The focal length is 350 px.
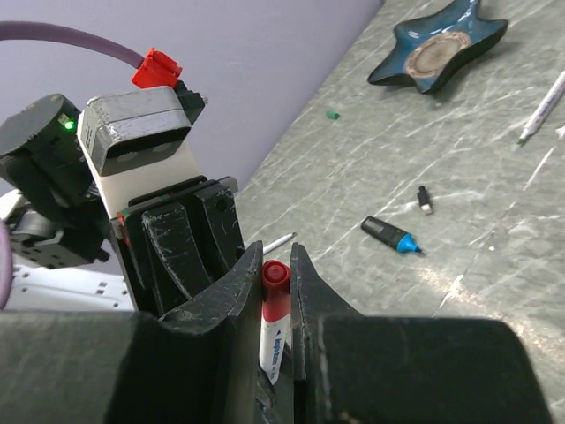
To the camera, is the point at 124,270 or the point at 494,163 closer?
the point at 124,270

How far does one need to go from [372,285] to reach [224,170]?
0.454 metres

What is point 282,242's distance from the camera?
591mm

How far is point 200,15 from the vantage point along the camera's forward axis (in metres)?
0.648

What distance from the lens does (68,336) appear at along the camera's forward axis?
0.033 m

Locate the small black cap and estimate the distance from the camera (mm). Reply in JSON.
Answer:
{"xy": [425, 199], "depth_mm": 445}

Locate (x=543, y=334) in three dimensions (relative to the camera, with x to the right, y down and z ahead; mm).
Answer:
(227, 110, 307)

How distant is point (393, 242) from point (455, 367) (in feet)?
1.386

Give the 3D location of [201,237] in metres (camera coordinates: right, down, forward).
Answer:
(-0.052, 0.016, 0.206)

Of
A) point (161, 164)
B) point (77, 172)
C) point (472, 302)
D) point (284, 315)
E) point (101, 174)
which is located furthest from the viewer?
point (472, 302)

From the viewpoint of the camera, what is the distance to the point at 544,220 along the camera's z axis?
0.353m

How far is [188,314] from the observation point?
75 mm

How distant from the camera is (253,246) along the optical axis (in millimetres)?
137

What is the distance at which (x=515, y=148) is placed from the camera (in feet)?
1.355

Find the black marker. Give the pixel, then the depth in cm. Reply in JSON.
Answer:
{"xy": [388, 236], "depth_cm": 44.5}

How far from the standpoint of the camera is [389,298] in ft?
1.372

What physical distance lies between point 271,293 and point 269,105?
695 millimetres

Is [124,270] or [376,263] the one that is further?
[376,263]

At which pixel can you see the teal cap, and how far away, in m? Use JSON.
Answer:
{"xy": [331, 113], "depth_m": 0.680}

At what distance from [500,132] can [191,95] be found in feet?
1.355
